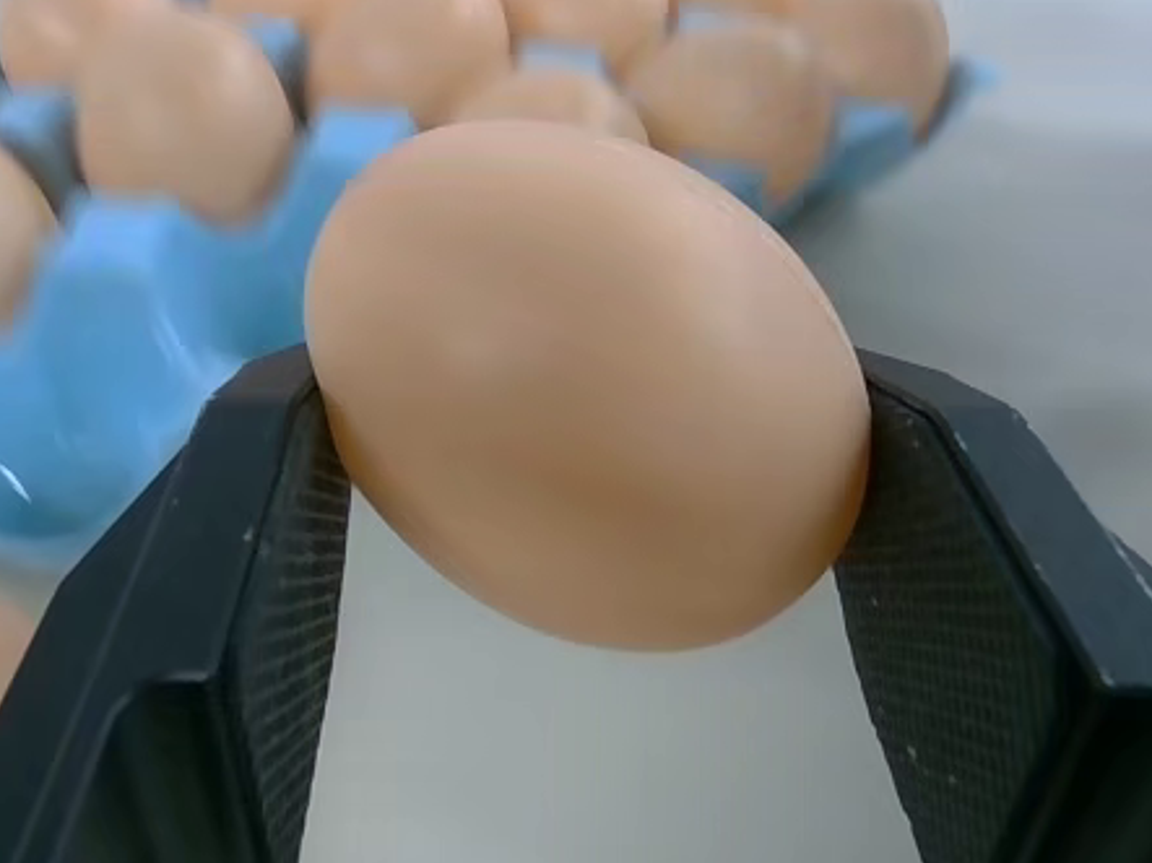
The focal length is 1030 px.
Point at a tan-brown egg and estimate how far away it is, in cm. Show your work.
Pixel: (591, 380)
Endpoints: (347, 193), (820, 572)
Size in the image = sqrt((820 - 347)**2 + (572 - 193)**2) = 606 px
Physical size ~ 4.9 cm
Distance from the camera = focal length * physical size / size in the image = 1030 * 4.9 / 606 = 8.3 cm
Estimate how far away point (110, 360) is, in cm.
16.5
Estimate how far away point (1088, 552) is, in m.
0.06
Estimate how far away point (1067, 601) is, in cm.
6.1
